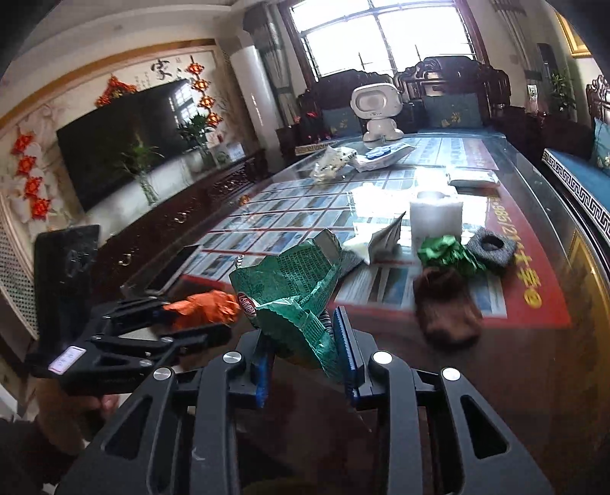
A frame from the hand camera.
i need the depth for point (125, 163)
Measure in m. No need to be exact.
I'd say 1.4m.
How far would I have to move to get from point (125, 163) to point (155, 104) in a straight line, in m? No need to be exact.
Somewhere around 0.7m.
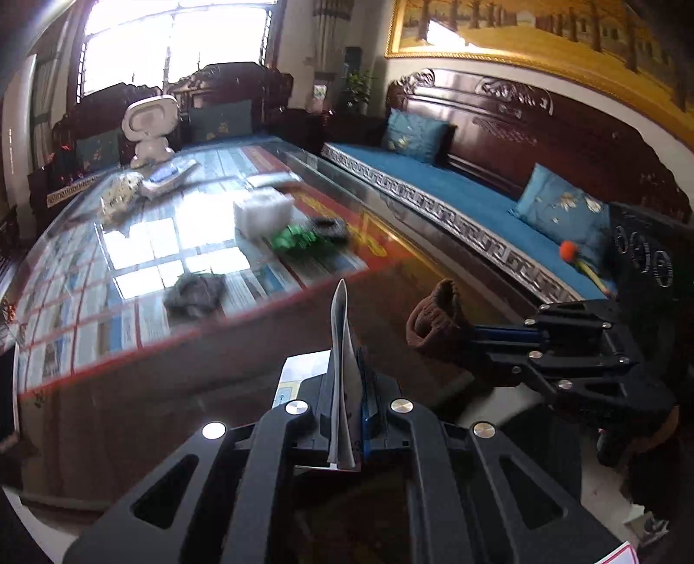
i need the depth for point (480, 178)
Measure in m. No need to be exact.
I'd say 1.3m.
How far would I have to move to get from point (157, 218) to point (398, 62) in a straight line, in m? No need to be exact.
Somewhere around 2.1m.
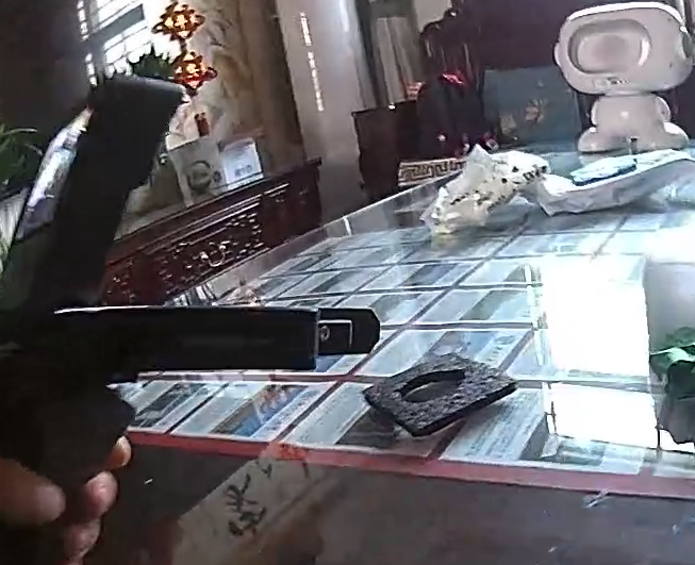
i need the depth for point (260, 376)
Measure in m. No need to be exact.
I'd say 0.5m.
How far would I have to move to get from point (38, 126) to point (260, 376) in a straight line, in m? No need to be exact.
Somewhere around 2.0m.
